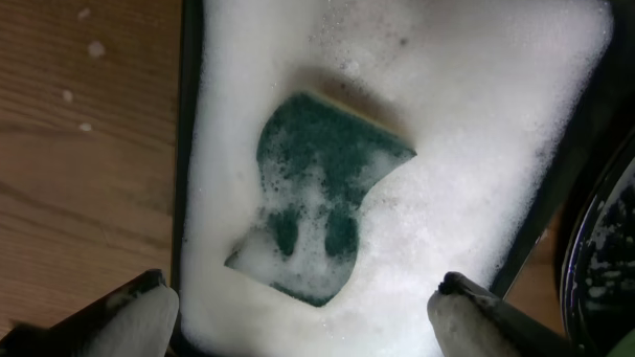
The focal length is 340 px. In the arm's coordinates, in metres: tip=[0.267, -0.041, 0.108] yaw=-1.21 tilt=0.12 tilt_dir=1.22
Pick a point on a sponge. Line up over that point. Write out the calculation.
Sponge: pixel (321, 194)
Going straight down, the gripper lands at: (318, 162)
Error right in the picture ≈ 0.003 m
Error up in the picture ≈ -0.020 m
Picture right, in the arm's axes = (cos(yaw), sin(yaw)) = (cos(-1.21), sin(-1.21)) = (0.353, -0.936)
Picture up, in the arm's axes = (-sin(yaw), cos(yaw)) = (0.936, 0.353)
Move = error right * picture right + error up * picture up = 0.003 * (0.353, -0.936) + (-0.020) * (0.936, 0.353) = (-0.018, -0.010) m
Target = tip + move = (0.267, -0.041) + (-0.018, -0.010) = (0.249, -0.051) m
Length of the move = sqrt((-0.018)^2 + (-0.010)^2) = 0.021 m
Lined up before moving (within 0.02 m)? 0.021 >= 0.02, so no
